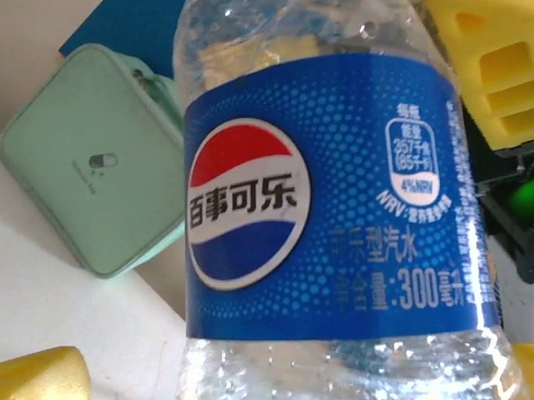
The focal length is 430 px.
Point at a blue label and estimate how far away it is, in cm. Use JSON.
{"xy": [334, 222], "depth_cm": 5.9}
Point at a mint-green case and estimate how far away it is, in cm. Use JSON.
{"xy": [93, 148], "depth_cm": 54.9}
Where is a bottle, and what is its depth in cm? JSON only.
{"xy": [349, 348], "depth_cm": 5.6}
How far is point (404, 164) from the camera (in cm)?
6.1
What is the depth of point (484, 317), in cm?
6.1
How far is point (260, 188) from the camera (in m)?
0.063
